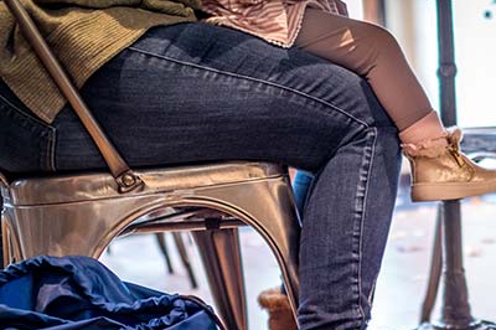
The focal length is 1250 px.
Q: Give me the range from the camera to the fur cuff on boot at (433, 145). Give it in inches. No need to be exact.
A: 76
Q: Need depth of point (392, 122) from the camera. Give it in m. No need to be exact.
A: 1.92
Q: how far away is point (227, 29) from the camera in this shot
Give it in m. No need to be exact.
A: 1.83
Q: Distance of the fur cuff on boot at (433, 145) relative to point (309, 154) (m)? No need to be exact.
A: 0.20
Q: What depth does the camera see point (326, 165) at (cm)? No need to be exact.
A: 189
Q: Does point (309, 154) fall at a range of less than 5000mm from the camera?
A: yes
